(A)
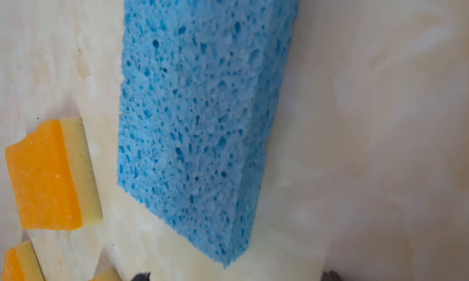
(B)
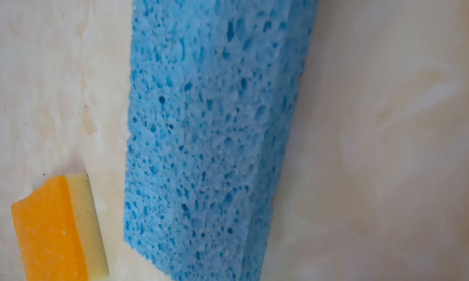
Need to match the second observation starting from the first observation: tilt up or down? Up
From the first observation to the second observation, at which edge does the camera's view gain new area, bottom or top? Top
